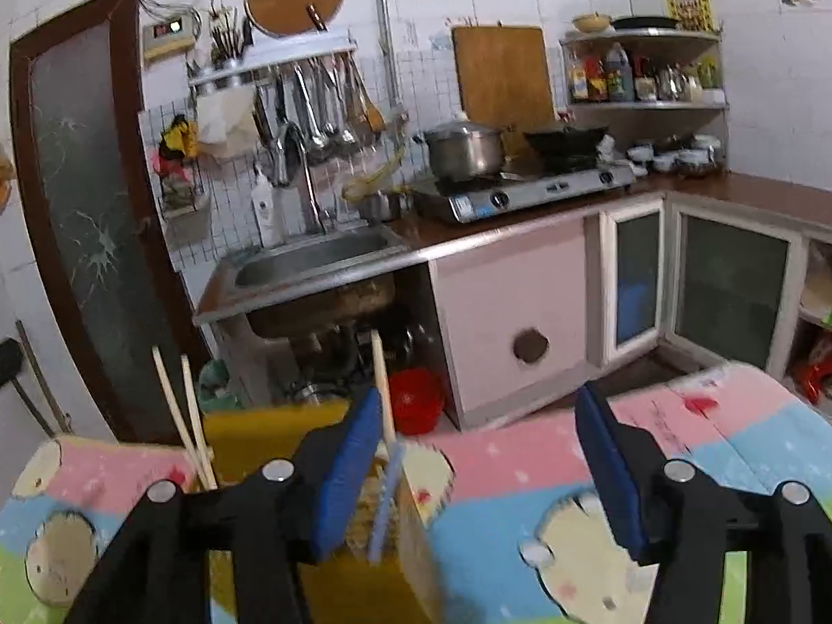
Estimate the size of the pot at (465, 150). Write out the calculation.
True size ≈ 22.8 cm
Edges: (429, 158), (501, 142)
Size in pixels = √((501 − 429)² + (158 − 142)²) = 74 px
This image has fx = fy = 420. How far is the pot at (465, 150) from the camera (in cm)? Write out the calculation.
Distance = focal length × true size ÷ size in pixels = 420 × 22.8 ÷ 74 = 129.4 cm
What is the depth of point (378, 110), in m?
1.373
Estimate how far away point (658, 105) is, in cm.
152.4
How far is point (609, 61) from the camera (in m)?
1.637
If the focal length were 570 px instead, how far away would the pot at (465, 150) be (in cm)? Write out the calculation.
Distance = focal length × true size ÷ size in pixels = 570 × 22.8 ÷ 74 = 175.6 cm
